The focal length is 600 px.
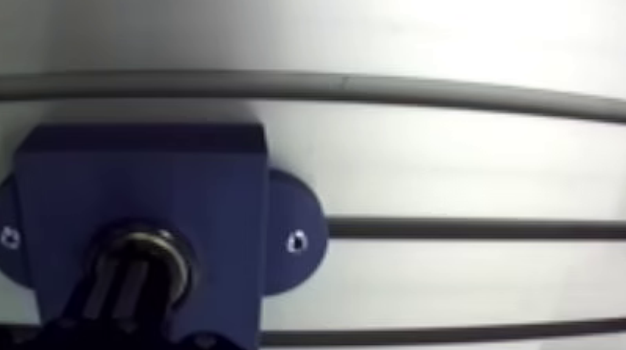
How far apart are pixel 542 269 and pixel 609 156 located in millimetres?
53

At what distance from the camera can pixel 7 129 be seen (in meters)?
0.179

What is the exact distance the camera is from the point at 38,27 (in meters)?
0.167

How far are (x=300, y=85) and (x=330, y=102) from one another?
0.037ft

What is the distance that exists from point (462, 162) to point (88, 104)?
126 millimetres

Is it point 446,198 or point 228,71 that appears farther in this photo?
point 446,198

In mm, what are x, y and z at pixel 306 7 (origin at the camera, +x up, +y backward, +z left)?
(51, -177, 1)

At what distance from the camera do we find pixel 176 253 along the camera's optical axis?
6.72 inches

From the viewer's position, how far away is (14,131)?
180mm

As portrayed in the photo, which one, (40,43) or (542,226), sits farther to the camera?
(542,226)

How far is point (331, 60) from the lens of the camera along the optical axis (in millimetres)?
185

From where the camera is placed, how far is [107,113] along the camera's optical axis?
0.183 metres

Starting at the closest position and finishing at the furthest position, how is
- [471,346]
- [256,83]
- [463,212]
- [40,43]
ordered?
[40,43], [256,83], [463,212], [471,346]

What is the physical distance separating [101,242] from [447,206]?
0.119 metres

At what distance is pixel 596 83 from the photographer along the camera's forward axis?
0.199m

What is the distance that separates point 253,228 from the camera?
0.178m

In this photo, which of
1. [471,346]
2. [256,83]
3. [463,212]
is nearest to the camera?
[256,83]

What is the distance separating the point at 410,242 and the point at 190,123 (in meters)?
0.089

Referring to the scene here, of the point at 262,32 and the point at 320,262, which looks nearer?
the point at 262,32

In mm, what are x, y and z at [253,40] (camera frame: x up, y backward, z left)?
(41, -179, 17)

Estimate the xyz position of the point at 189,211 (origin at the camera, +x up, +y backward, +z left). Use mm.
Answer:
(-10, -173, 36)

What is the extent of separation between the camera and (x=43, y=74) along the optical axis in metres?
0.179

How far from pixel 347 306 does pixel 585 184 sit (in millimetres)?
104
